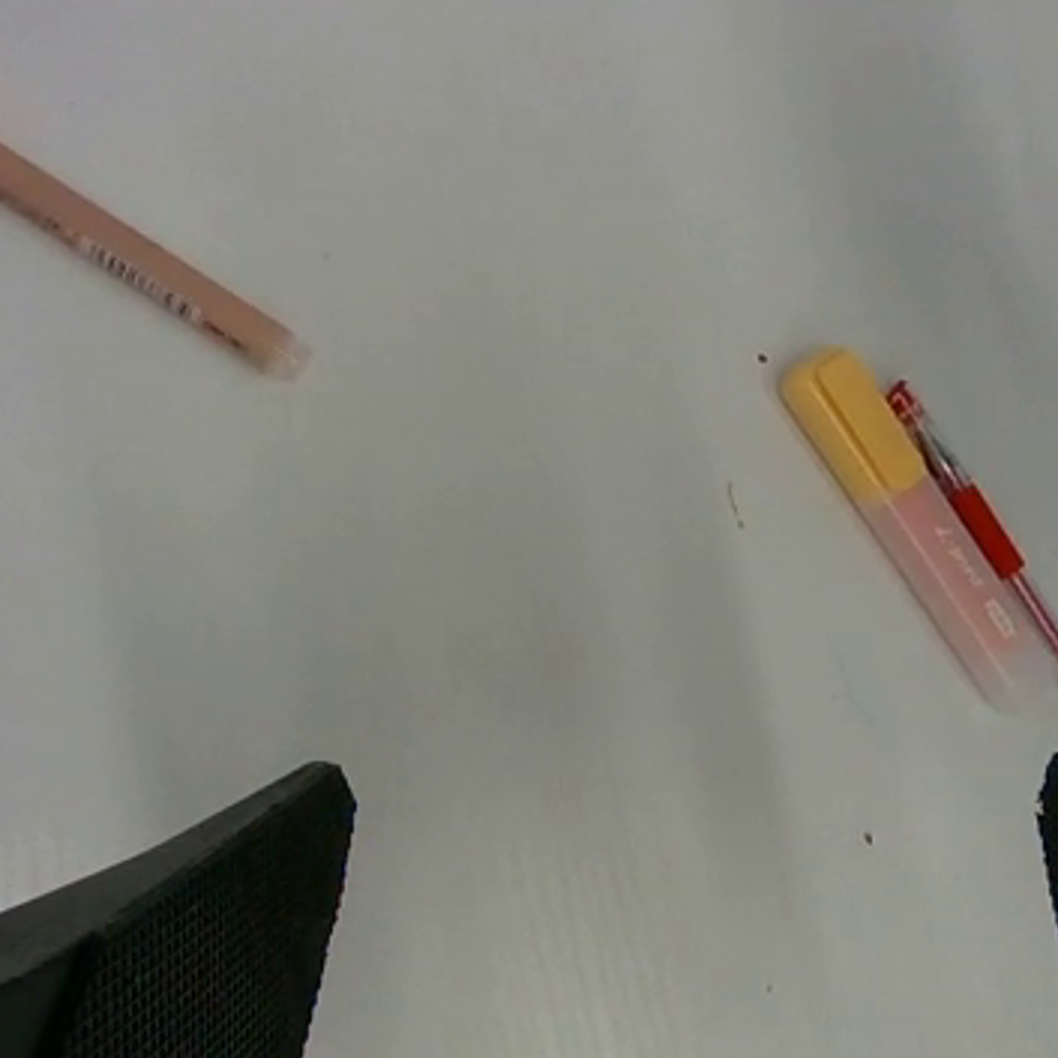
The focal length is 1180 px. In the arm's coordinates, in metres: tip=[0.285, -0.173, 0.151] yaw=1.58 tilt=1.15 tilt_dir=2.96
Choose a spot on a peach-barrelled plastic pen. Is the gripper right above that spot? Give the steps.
Peach-barrelled plastic pen: pixel (13, 181)
Spot straight below the gripper: (451, 846)
Gap right in the picture ~ -0.108 m
Gap up in the picture ~ 0.142 m
Picture right, in the arm's axes = (cos(yaw), sin(yaw)) = (cos(1.58), sin(1.58)) = (-0.009, 1.000)
Picture up, in the arm's axes = (-sin(yaw), cos(yaw)) = (-1.000, -0.009)
Move = gap right * picture right + gap up * picture up = -0.108 * (-0.009, 1.000) + 0.142 * (-1.000, -0.009) = (-0.141, -0.109) m
Goal = tip + move = (0.285, -0.173) + (-0.141, -0.109) = (0.144, -0.282) m
Length of the move = sqrt((-0.141)**2 + (-0.109)**2) = 0.178 m
Lined up (within 0.02 m)? 0.178 >= 0.02, so no
